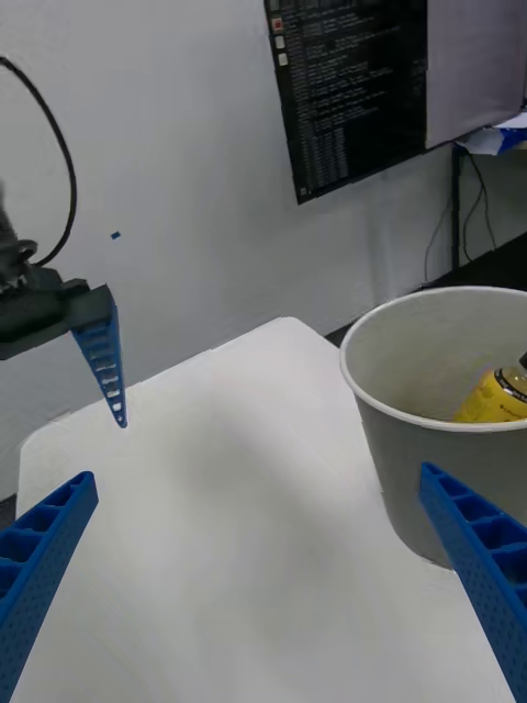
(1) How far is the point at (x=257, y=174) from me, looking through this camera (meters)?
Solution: Approx. 1.66 meters.
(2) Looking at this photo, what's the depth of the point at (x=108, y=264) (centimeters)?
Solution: Approx. 155 centimeters.
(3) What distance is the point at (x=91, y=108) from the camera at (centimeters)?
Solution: Approx. 134 centimeters.
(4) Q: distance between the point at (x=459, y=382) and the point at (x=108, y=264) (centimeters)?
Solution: Approx. 135 centimeters.
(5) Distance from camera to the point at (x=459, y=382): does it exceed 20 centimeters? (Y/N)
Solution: Y.
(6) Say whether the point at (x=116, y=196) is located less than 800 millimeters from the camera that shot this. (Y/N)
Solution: N.
